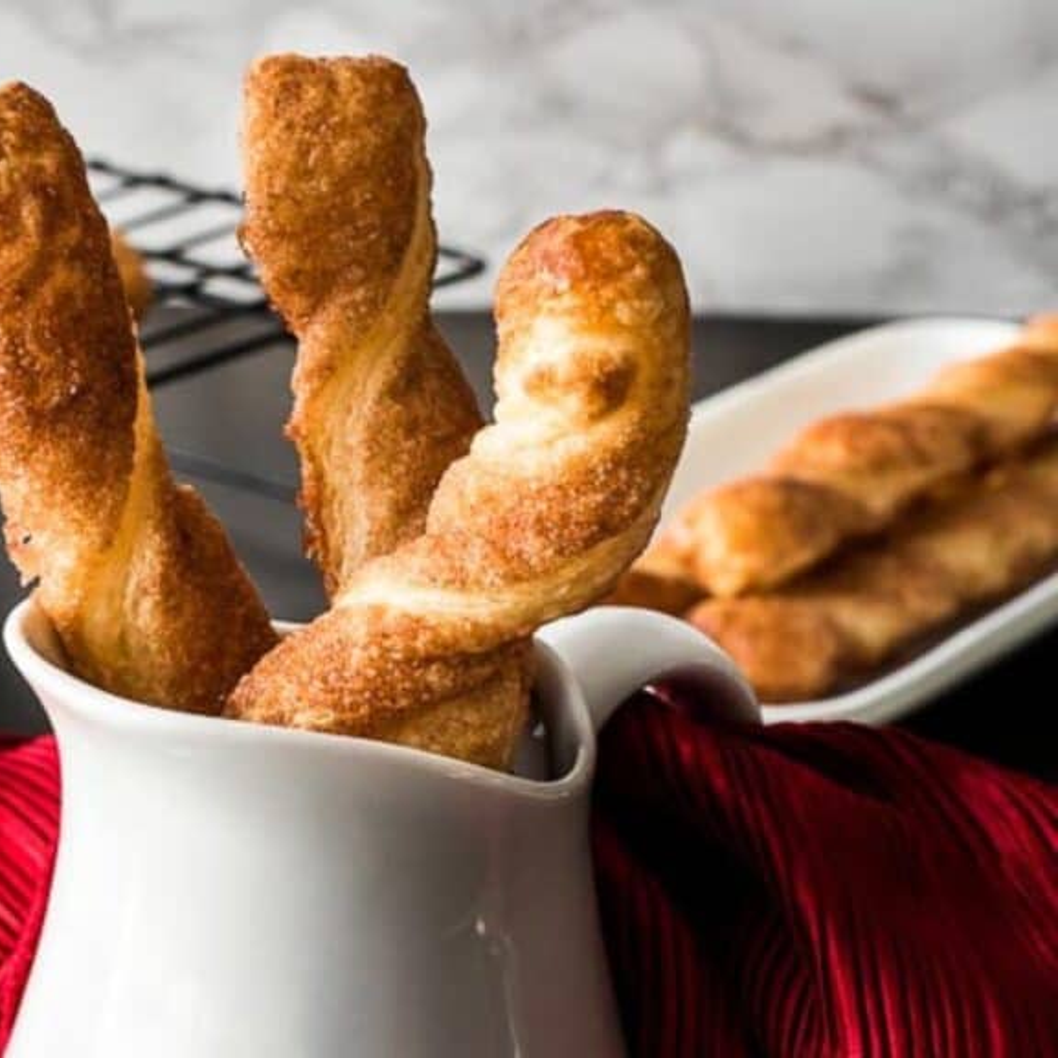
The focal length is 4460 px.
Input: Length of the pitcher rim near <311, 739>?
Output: 3.0 inches
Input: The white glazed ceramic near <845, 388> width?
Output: 3.6 inches
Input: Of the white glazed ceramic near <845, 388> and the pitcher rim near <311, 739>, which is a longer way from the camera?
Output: the white glazed ceramic
